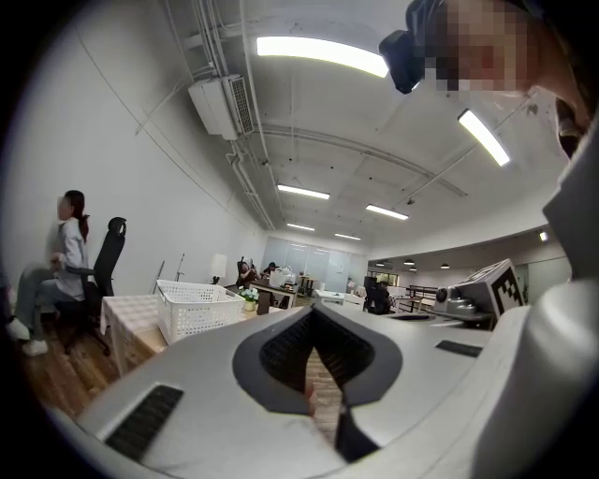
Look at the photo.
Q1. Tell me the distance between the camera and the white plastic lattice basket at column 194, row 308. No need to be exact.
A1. 36 cm

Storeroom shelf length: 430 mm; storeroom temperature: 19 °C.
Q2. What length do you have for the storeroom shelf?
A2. The storeroom shelf is 430 mm long.

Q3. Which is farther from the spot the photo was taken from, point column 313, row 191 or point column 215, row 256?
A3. Point column 313, row 191

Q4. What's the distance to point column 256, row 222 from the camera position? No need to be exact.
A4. 518 cm

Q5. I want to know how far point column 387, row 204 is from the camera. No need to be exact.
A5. 402 cm

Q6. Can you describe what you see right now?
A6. I see a large indoor workspace with white walls and ceiling lights, a person seated on an office chair to the left, a table with a checkered cloth and a basket on it, someone close by at the upper right, and dark gripper jaws in front of me.

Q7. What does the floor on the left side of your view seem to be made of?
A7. It seems to be made of wood or wood-look planks.

